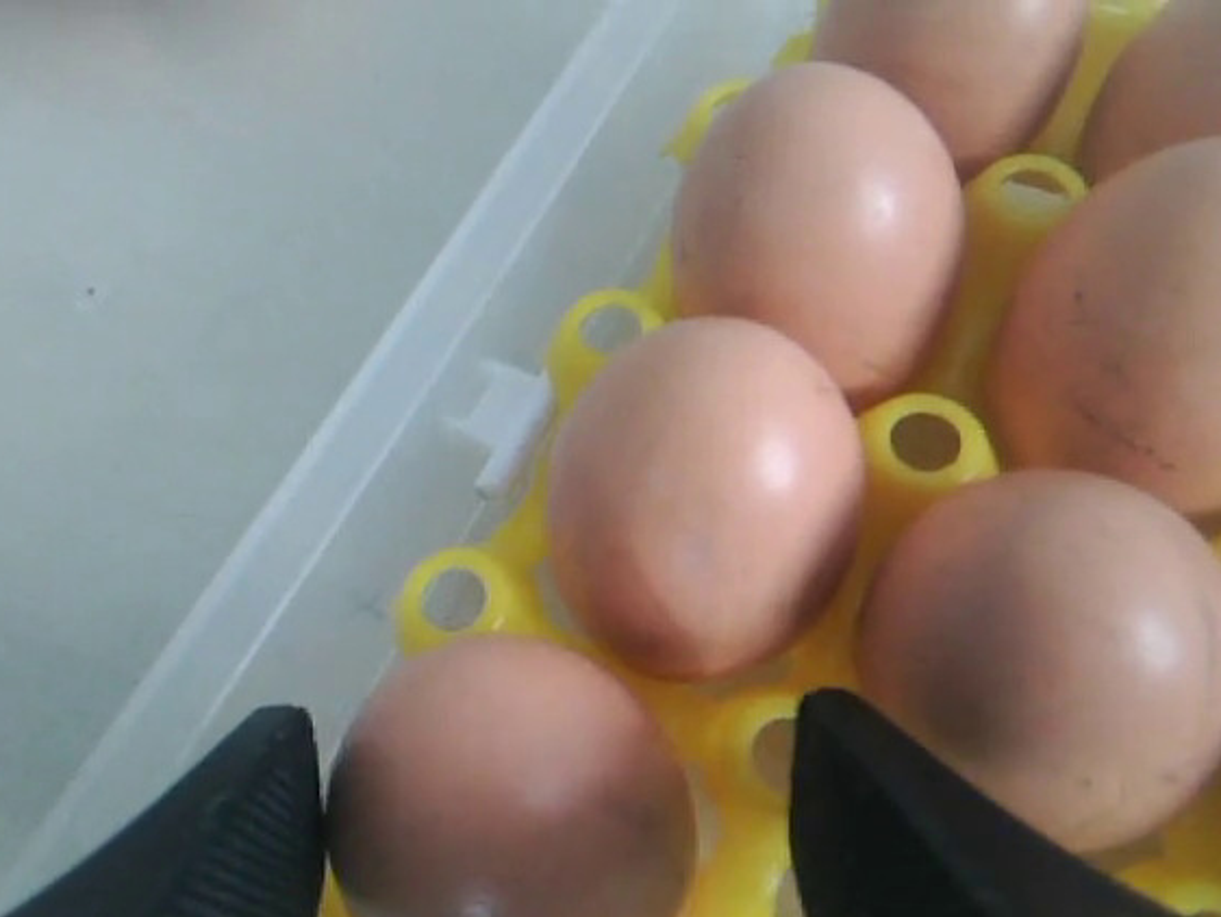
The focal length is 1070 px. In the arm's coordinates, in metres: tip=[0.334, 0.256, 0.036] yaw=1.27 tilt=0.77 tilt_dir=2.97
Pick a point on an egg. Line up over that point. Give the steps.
Egg: pixel (511, 824)
Spot straight below the gripper: (553, 780)
Error right in the image ≈ -0.003 m
Error up in the image ≈ -0.006 m
Image right, in the arm's axes = (cos(yaw), sin(yaw)) = (cos(1.27), sin(1.27)) = (0.296, 0.955)
Image up, in the arm's axes = (-sin(yaw), cos(yaw)) = (-0.955, 0.296)
Move = error right · image right + error up · image up = -0.003 · (0.296, 0.955) + (-0.006) · (-0.955, 0.296) = (0.005, -0.005) m
New position = tip + move = (0.334, 0.256) + (0.005, -0.005) = (0.339, 0.251) m
Length of the move = √(0.005² + (-0.005)²) = 0.007 m
Lined up to begin with (within 0.02 m)? 0.007 < 0.02, so yes
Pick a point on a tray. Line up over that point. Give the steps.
Tray: pixel (446, 598)
Spot straight below the gripper: (553, 780)
Error right in the image ≈ -0.018 m
Error up in the image ≈ 0.029 m
Image right, in the arm's axes = (cos(yaw), sin(yaw)) = (cos(1.27), sin(1.27)) = (0.296, 0.955)
Image up, in the arm's axes = (-sin(yaw), cos(yaw)) = (-0.955, 0.296)
Move = error right · image right + error up · image up = -0.018 · (0.296, 0.955) + 0.029 · (-0.955, 0.296) = (-0.033, -0.009) m
New position = tip + move = (0.334, 0.256) + (-0.033, -0.009) = (0.301, 0.247) m
Length of the move = √((-0.033)² + (-0.009)²) = 0.034 m
Lined up to begin with (within 0.02 m)? 0.034 ≥ 0.02, so no
